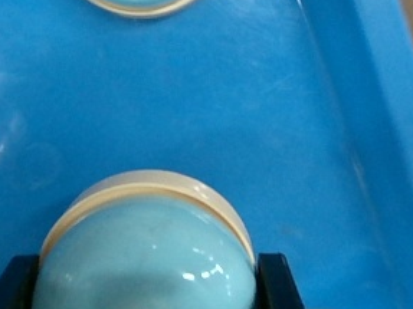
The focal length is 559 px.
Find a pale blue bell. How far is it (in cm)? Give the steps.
Position in the image: (147, 296)
Edges: (33, 293), (256, 293)
Span in pixels = 256 - 33 = 223 px
True span ~ 5.4 cm
Depth = focal length * true span / span in pixels = 559 * 5.4 / 223 = 13.5 cm
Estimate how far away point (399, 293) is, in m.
0.210
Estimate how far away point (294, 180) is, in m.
0.212
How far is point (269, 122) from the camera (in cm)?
21.2
